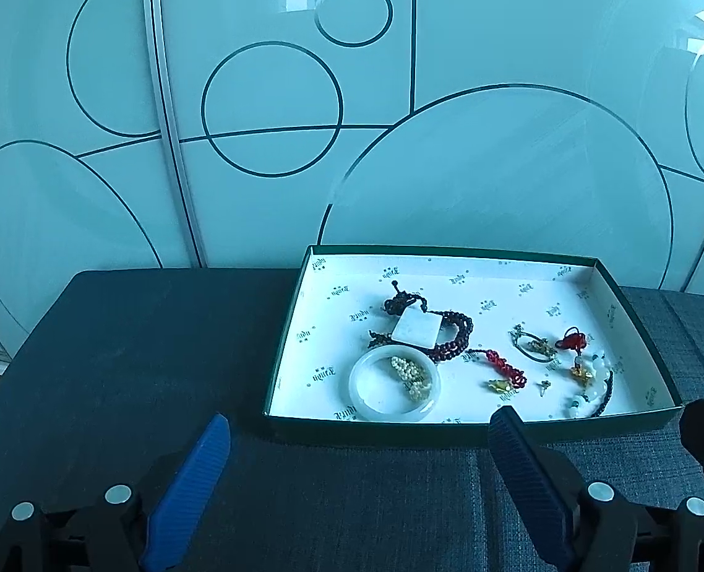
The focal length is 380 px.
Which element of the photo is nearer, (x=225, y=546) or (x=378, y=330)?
(x=225, y=546)

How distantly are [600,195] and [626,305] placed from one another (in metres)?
0.139

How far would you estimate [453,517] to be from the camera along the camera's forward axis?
200 millimetres

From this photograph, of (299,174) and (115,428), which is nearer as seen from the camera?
(115,428)

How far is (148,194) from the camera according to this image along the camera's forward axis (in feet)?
1.371

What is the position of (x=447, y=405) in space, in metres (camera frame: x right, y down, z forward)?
(0.073, 0.090, 0.271)

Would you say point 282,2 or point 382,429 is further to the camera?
point 282,2

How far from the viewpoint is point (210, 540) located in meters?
0.188

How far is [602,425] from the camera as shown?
219 mm

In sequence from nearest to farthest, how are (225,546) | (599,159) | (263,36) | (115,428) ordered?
(225,546)
(115,428)
(263,36)
(599,159)

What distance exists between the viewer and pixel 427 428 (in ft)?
0.730

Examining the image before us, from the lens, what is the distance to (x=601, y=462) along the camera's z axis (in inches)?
8.55

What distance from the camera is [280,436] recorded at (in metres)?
0.243

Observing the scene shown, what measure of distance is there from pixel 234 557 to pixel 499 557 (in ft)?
0.540

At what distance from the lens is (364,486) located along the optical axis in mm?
222

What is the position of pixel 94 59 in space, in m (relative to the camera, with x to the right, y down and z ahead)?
(-0.299, -0.272, 0.307)

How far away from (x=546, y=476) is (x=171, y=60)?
44.6 centimetres

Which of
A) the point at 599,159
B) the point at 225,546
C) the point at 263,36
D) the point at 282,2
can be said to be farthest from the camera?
the point at 599,159

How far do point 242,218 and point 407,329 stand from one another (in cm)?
24.6

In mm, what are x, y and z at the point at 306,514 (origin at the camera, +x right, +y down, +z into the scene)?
(-29, 143, 206)

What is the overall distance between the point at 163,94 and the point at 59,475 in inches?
15.15

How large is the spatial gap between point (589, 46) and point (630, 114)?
3.63 inches

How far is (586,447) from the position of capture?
0.229 meters
